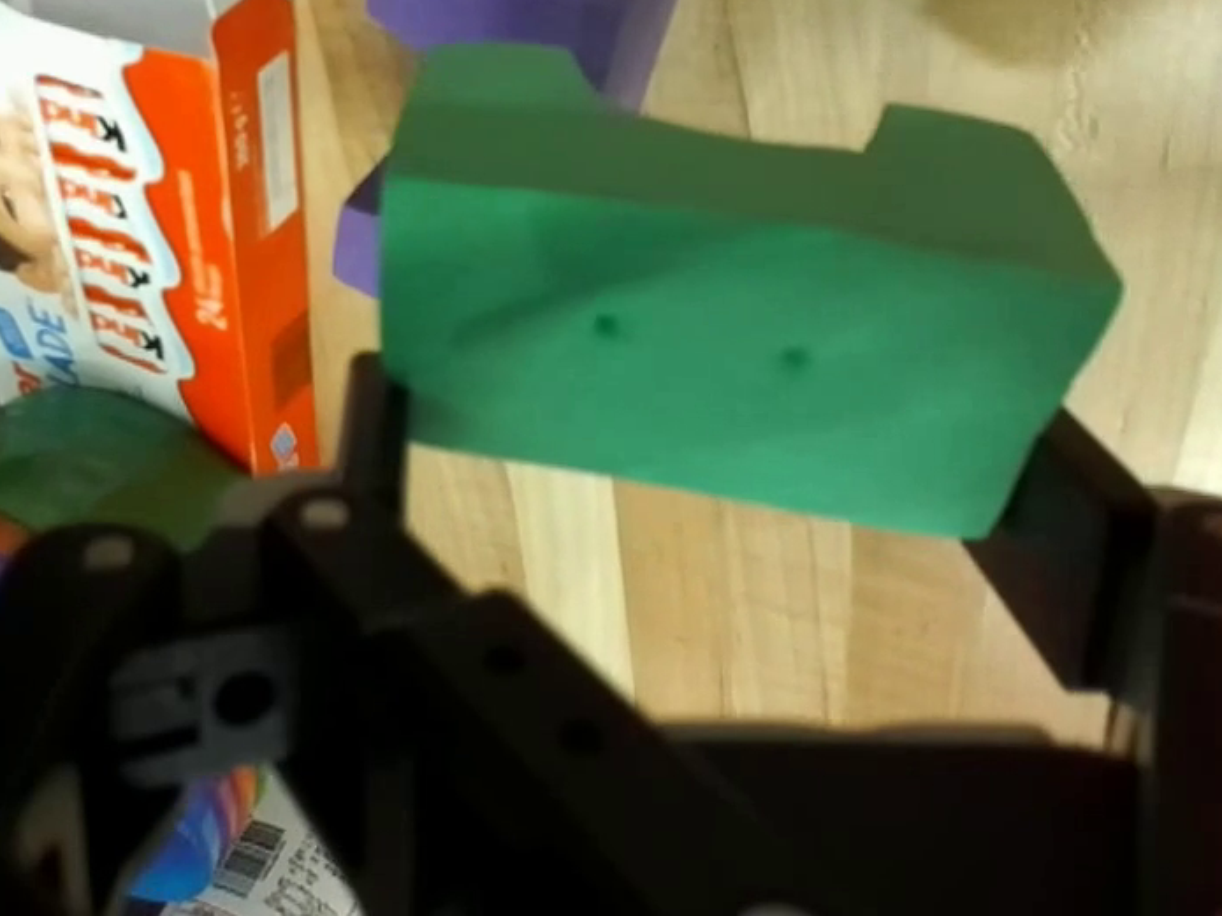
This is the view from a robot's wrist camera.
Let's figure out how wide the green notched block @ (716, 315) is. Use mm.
40 mm
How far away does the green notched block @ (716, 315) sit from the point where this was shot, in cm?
13.6 cm
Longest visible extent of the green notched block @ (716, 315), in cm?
7.4 cm
